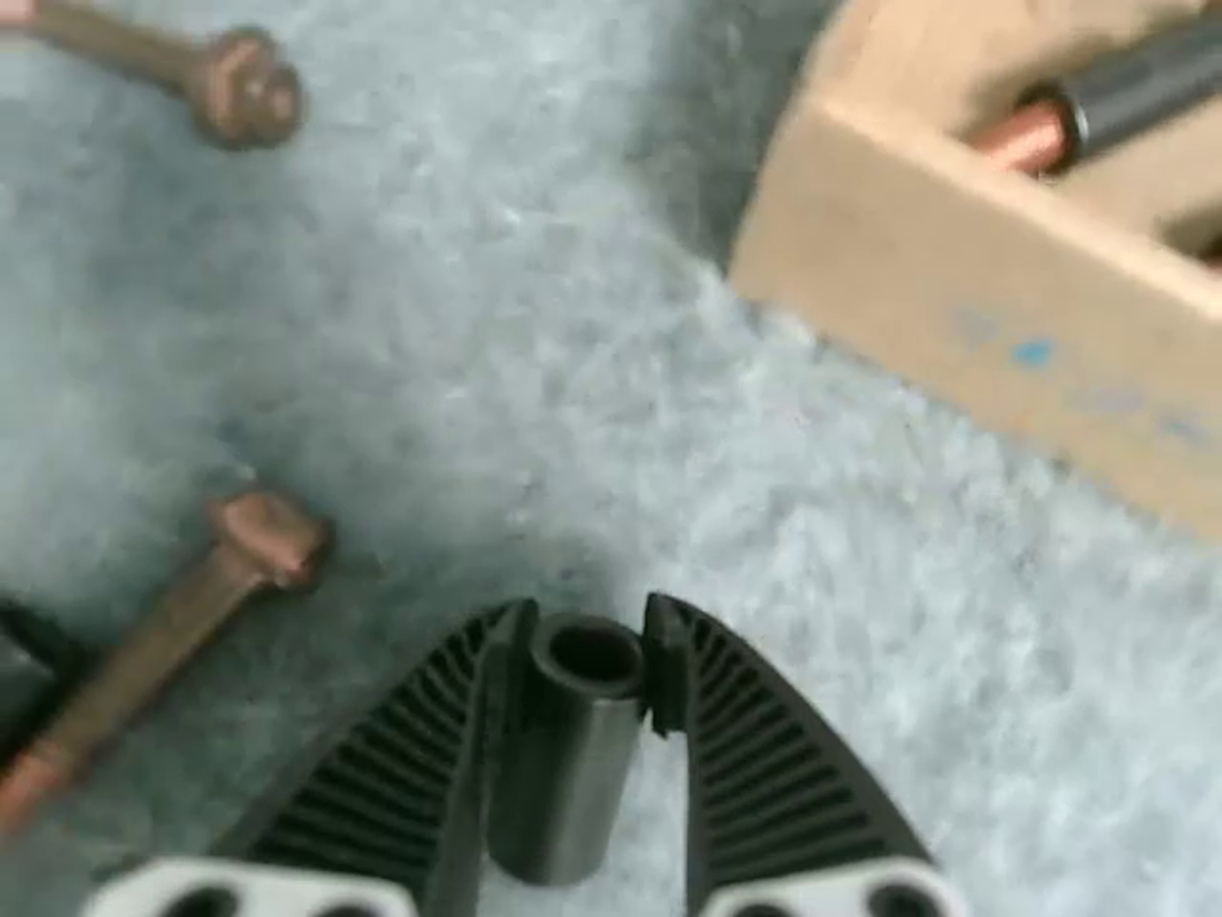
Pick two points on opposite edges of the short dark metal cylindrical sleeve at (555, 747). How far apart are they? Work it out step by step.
True span ≈ 1.6 cm
Edges: (511, 736), (629, 767)
Span in pixels = √((629 − 511)² + (767 − 736)²) = 122 px
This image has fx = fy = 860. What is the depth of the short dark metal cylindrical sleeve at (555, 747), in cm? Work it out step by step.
Distance = focal length × true span / span in pixels = 860 × 1.6 / 122 = 11.3 cm
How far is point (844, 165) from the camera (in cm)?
10.9
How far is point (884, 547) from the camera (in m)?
0.141
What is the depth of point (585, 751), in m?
0.110
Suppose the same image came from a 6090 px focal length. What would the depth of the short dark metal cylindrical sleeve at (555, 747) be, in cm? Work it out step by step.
Distance = focal length × true span / span in pixels = 6090 × 1.6 / 122 = 79.9 cm
